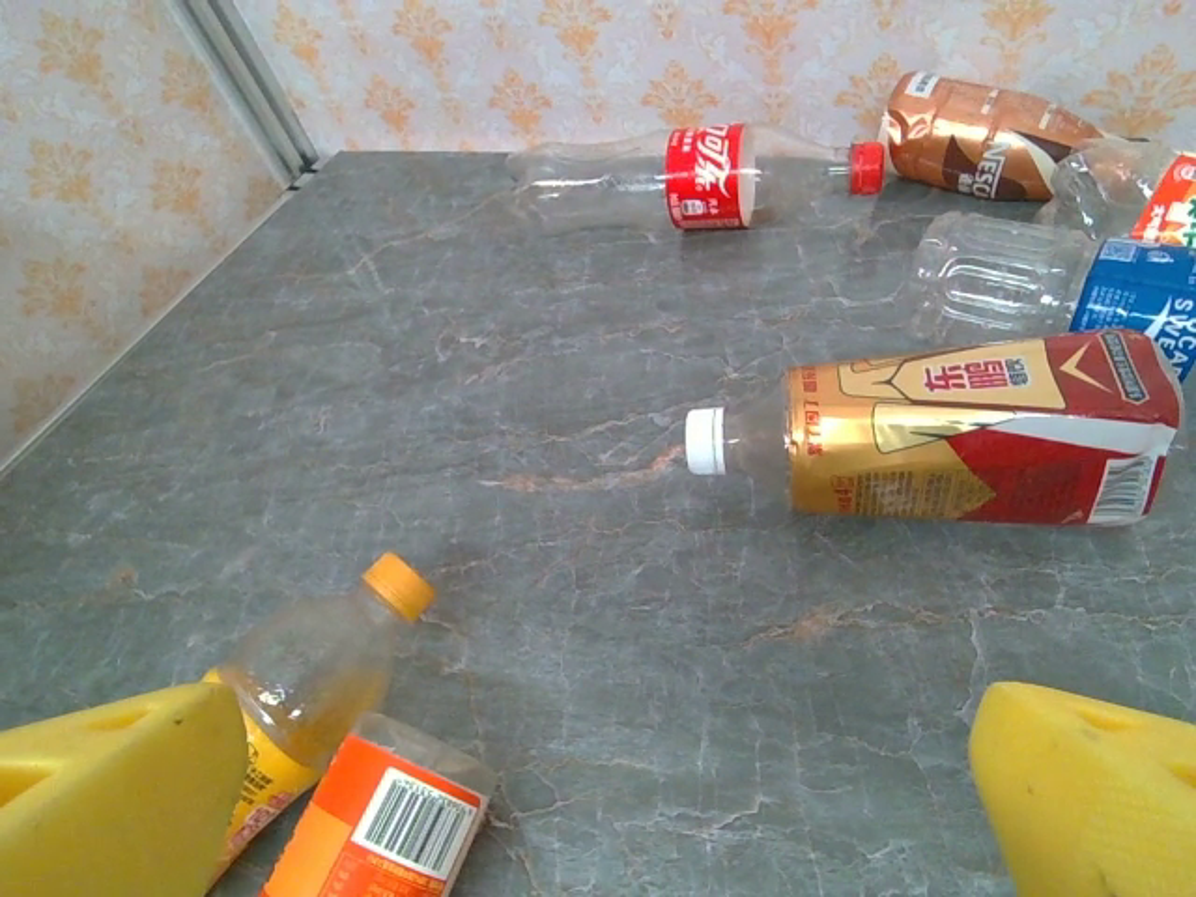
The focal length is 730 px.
Which side edge of the image does the orange-labelled bottle near 376,813 fail to be nearer to than the red-labelled bottle near 692,178, left or right?

right

To put a marker next to the red-labelled bottle near 692,178 on the side nearest the orange-capped bottle near 320,675, should it go on the left or right of the red-labelled bottle near 692,178 in the photo?

left

If a gradient fades the image to black at its top edge, which of the orange-labelled bottle near 376,813 or the red-labelled bottle near 692,178 would be dimmed more?

the red-labelled bottle

Would the orange-capped bottle near 320,675 lead if the red-labelled bottle near 692,178 and the orange-capped bottle near 320,675 got reeled in toward the camera together?

yes

Reading the image line by line, starting at the top like a page of text, which of the red-labelled bottle near 692,178 or the orange-capped bottle near 320,675 comes earlier?

the red-labelled bottle

If someone at the camera is told to take the leftmost of the two, which do they pick, the gold-and-red bottle near 972,440 or the orange-labelled bottle near 376,813?

the orange-labelled bottle

